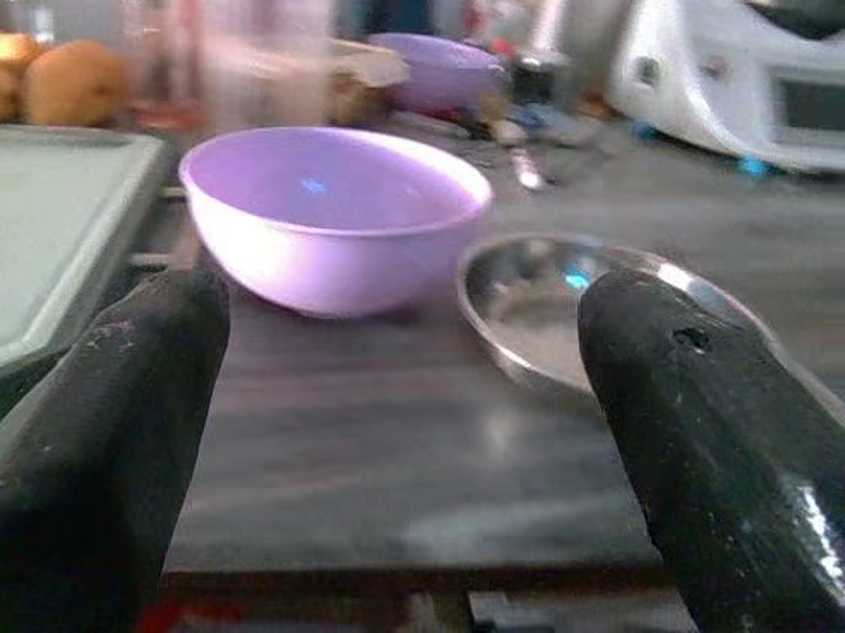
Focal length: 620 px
[INFO] the purple bowl at [331, 210]_width (millimeters): 116
